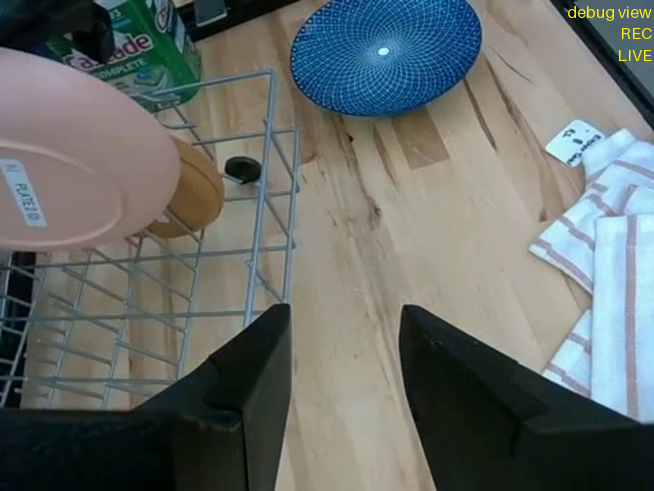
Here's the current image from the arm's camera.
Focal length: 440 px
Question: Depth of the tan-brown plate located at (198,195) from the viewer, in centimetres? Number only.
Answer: 36.3

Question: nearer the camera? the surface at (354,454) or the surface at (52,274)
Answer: surface at (354,454)

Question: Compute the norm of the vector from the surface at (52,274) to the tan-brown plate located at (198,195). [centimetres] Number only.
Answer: 30.2

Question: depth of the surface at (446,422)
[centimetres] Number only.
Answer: 7.9

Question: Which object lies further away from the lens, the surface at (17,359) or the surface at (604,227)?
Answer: surface at (17,359)

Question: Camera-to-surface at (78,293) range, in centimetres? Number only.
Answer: 50.3

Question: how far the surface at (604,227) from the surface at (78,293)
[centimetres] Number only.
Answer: 55.6

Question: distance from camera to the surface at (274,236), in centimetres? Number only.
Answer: 49.0

